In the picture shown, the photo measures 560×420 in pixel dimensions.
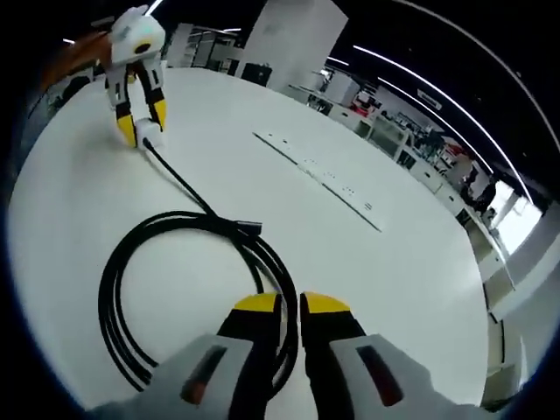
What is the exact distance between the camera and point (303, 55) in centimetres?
216.9

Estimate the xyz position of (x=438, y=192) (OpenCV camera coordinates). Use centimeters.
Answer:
(170.0, -23.3, 160.3)

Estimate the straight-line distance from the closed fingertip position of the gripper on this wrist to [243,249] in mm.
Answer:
65

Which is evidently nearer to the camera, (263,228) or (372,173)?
(263,228)

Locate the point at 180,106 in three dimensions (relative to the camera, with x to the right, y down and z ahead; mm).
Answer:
(-290, -283, 364)

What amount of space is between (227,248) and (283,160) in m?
0.20

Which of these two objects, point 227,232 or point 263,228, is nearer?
point 227,232

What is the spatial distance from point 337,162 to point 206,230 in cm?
33.3

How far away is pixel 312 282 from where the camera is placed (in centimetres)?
16.4

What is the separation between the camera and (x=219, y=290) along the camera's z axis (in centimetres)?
12.7

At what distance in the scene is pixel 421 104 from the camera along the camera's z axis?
4.04m

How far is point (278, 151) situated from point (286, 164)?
0.05 m

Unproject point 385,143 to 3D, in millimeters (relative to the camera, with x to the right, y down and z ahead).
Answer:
(967, -715, 1605)

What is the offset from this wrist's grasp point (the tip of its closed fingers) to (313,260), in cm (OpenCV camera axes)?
(1.2, -0.8, 5.5)

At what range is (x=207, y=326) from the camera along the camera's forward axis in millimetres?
103

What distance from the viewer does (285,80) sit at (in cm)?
238.8

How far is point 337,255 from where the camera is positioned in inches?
7.85

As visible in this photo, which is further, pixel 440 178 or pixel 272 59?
pixel 272 59

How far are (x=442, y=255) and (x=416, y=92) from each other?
21.460ft

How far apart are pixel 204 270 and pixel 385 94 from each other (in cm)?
684.8

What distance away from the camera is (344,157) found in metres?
0.44

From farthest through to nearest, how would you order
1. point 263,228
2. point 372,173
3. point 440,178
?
point 440,178 > point 372,173 > point 263,228

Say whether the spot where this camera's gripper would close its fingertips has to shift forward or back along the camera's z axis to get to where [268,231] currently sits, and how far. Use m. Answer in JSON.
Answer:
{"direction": "forward", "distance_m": 0.061}

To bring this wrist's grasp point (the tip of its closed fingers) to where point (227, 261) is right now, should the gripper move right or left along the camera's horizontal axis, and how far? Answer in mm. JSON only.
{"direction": "left", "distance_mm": 65}

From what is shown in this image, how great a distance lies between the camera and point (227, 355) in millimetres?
46

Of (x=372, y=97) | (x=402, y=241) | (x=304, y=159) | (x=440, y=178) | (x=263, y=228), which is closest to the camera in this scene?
(x=263, y=228)

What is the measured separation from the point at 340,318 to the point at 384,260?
181 mm
